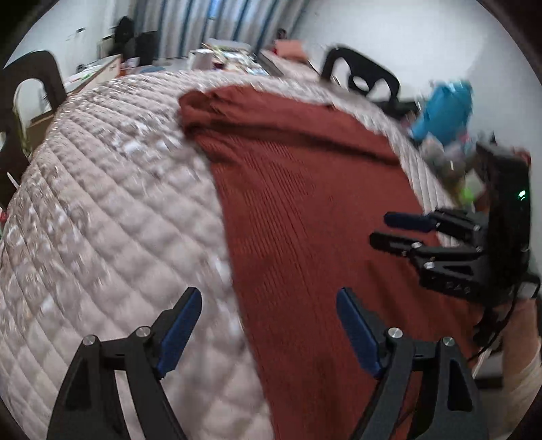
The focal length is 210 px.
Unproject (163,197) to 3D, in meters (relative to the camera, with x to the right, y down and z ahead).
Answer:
(-0.094, -0.032, 0.169)

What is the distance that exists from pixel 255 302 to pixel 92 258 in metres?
0.134

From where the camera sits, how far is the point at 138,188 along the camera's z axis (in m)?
0.166

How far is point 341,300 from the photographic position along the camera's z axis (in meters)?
0.106

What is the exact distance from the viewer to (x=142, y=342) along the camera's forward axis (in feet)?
0.207

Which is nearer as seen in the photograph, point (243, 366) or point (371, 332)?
point (371, 332)

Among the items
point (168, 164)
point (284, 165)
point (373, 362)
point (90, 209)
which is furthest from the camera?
point (284, 165)

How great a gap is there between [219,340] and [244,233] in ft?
0.268

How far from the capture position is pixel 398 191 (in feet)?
0.911

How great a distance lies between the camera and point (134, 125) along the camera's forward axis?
8.26 inches

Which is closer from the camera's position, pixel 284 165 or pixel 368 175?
pixel 284 165

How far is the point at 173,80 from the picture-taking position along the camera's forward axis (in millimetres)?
311

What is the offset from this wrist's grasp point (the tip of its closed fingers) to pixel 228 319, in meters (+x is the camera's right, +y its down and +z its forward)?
(-0.027, 0.025, 0.003)

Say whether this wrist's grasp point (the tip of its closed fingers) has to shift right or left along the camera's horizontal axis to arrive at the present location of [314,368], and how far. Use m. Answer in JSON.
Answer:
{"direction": "right", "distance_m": 0.032}

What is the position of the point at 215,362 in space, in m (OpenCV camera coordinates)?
(-0.034, 0.086, 0.115)

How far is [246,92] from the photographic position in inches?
11.96

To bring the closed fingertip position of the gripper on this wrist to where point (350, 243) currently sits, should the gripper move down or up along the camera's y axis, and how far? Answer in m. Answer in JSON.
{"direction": "up", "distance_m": 0.024}

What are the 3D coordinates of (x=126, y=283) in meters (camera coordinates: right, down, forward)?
(-0.103, 0.037, 0.123)

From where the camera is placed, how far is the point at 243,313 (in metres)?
0.132

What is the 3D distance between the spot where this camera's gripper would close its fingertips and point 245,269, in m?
0.023

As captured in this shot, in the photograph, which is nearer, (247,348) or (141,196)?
(247,348)

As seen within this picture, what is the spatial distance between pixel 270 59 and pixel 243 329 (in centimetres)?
318.3

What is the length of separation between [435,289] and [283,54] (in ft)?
11.091

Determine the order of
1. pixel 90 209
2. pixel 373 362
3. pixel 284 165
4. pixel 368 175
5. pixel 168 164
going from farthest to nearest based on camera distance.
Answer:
1. pixel 368 175
2. pixel 284 165
3. pixel 168 164
4. pixel 90 209
5. pixel 373 362

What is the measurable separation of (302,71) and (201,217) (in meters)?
2.677

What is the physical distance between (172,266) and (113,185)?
10.8 centimetres

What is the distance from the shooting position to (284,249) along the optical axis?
0.164 meters
